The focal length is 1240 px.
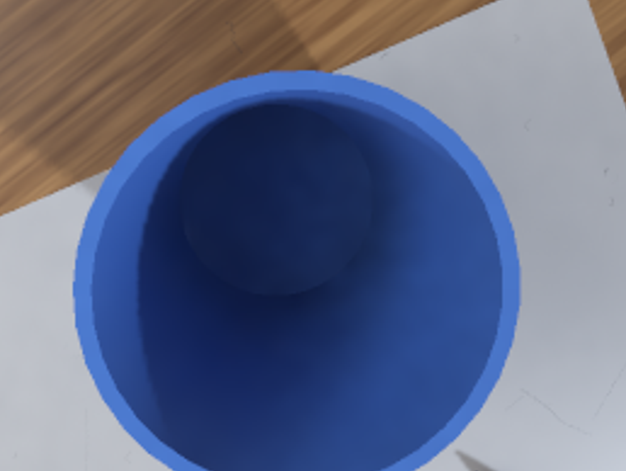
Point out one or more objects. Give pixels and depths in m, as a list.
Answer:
- cup [297, 287]: 0.300 m

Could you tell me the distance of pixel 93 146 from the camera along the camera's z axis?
29.5cm

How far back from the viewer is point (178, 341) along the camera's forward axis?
24.9cm

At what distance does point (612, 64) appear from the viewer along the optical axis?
29.9 centimetres

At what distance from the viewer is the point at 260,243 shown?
0.298 metres
